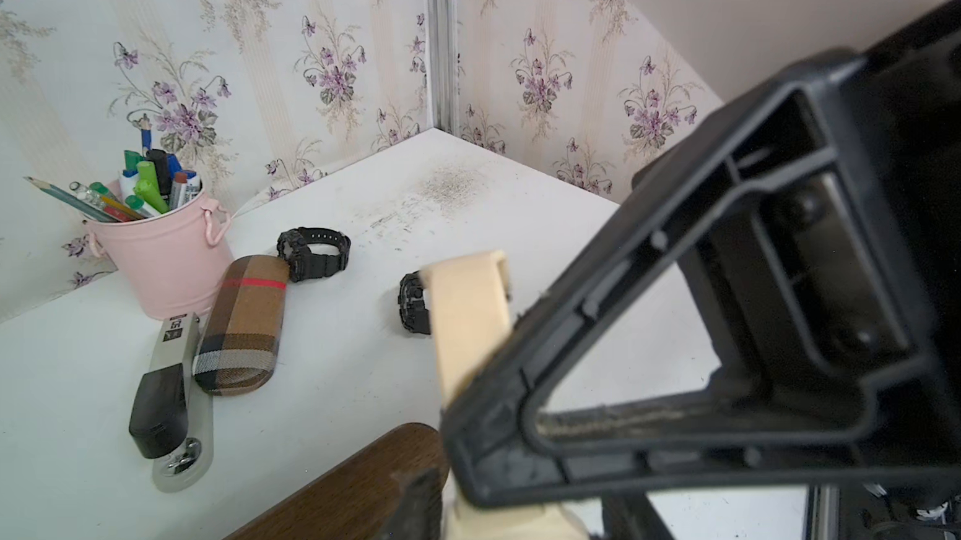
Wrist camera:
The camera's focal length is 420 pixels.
Query: For a narrow frame that holds only half the photo, left or right, which half should go in so the plaid cylinder at (237, 351) is excluded?
Result: right
Query: In normalised coordinates running from -1 at the left edge to +1 at the right edge, is the plaid cylinder at (237, 351)'s horizontal coordinate positive or negative?
Result: negative
Query: If the robot must leave behind whichever item appears nearer the top of the photo, which of the black watch at (307, 263) or the plaid cylinder at (237, 351) does it take?
Result: the plaid cylinder
